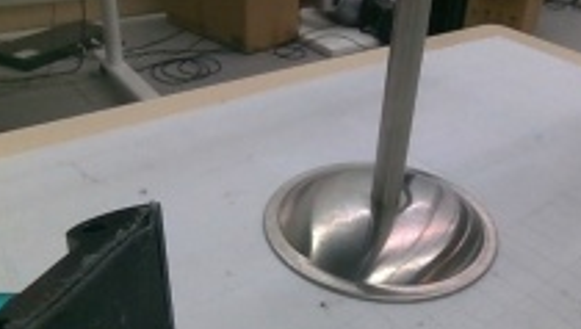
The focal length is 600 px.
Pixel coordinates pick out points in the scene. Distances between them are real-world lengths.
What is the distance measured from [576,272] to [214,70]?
204.4 centimetres

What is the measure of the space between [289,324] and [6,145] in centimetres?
27.0

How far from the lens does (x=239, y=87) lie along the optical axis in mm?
566

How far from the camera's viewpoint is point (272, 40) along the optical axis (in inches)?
99.28

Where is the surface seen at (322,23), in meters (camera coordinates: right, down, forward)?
(0.153, -0.636, 2.772)

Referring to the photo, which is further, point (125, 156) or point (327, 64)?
point (327, 64)

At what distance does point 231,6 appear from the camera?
2.432 m

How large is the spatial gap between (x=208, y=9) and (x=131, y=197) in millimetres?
2234

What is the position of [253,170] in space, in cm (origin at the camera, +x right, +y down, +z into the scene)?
(-2.5, 0.5, 44.0)

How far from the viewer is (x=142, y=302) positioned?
82mm

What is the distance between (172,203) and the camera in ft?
1.313

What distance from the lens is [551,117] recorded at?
542 mm

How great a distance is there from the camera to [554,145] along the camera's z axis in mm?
493

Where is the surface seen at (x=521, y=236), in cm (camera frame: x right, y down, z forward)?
(15.1, 4.7, 37.6)

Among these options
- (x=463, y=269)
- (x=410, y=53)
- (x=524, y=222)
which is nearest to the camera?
(x=410, y=53)

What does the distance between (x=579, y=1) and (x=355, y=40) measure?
1.817 meters

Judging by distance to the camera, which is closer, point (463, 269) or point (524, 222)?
point (463, 269)

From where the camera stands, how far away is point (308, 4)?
2846mm

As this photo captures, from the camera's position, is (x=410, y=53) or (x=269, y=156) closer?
(x=410, y=53)

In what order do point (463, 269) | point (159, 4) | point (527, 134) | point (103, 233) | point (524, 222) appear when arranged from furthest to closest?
1. point (159, 4)
2. point (527, 134)
3. point (524, 222)
4. point (463, 269)
5. point (103, 233)

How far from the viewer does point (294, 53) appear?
96.95 inches

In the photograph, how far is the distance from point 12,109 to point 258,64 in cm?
86.6
